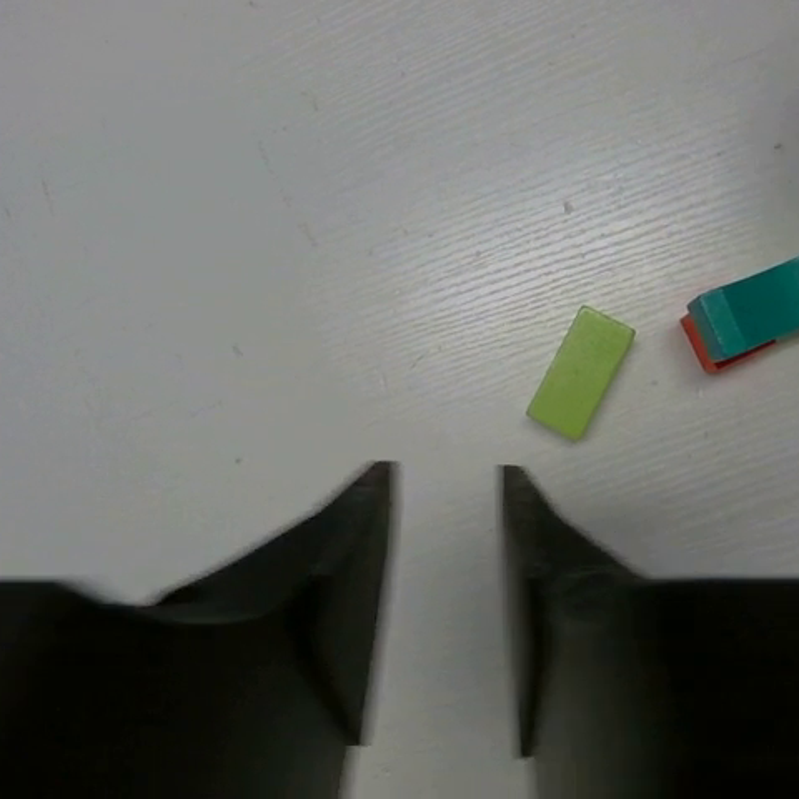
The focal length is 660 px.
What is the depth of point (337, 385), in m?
0.30
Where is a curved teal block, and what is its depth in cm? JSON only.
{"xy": [753, 312], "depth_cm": 23.1}
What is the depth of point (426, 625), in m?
0.30
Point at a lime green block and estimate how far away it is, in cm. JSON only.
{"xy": [593, 348], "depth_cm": 26.1}
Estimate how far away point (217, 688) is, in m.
0.05
